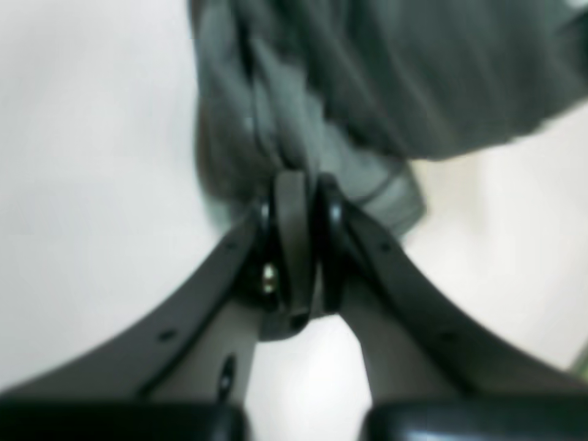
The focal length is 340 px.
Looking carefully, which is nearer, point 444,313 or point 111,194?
point 444,313

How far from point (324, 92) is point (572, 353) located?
370mm

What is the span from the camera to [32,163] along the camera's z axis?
0.148 metres

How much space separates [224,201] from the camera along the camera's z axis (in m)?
0.178

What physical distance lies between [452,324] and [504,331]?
0.920 feet

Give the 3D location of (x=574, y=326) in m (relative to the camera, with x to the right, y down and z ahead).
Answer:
(0.276, 0.104, 0.315)

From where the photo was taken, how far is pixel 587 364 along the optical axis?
0.322 meters

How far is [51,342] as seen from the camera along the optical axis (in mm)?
164

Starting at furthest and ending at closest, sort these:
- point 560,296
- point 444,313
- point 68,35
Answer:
point 560,296
point 68,35
point 444,313

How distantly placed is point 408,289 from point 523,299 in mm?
282

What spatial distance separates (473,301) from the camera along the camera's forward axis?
0.260 meters

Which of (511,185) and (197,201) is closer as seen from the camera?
(197,201)

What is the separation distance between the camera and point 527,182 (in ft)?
0.832

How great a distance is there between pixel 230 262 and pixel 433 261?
19.5 centimetres

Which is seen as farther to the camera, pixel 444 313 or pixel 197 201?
pixel 197 201

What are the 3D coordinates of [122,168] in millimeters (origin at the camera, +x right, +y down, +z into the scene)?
(-79, -24, 159)

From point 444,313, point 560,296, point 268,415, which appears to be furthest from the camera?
point 560,296

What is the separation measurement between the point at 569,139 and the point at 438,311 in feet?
0.951

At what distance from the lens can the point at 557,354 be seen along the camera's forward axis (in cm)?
31.3

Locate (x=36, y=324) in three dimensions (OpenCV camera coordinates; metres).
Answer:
(-0.119, 0.048, 0.161)

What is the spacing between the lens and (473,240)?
0.247 metres

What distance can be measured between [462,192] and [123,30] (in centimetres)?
22.0

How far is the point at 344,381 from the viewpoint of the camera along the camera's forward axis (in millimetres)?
231
